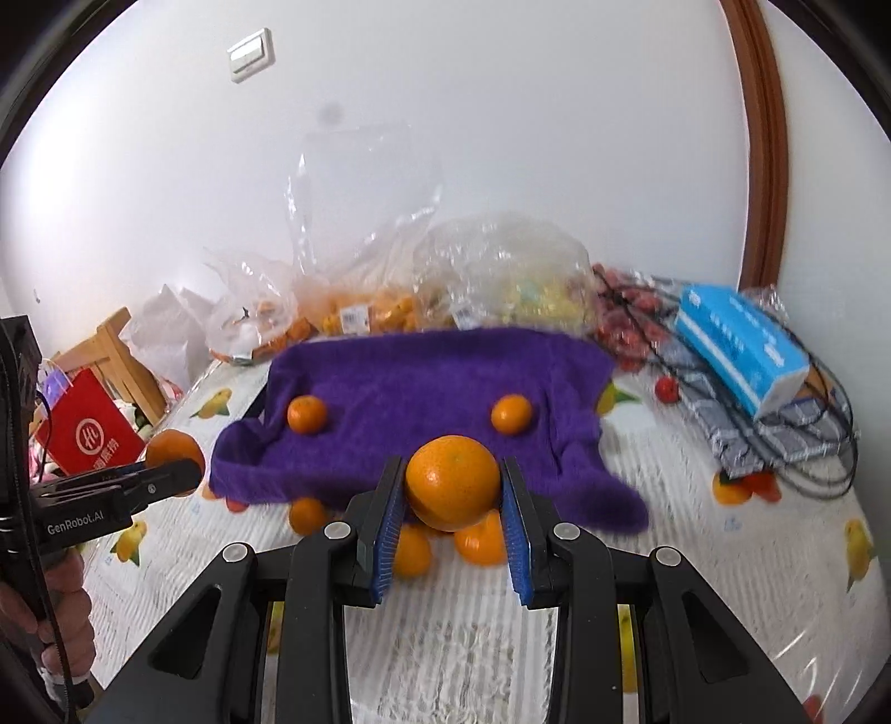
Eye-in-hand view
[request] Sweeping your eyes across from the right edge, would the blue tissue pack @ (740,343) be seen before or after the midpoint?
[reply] Before.
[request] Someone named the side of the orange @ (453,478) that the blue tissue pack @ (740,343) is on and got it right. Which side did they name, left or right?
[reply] Right.
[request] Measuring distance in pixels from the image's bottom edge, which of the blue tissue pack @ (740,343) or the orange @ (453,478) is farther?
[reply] The blue tissue pack.
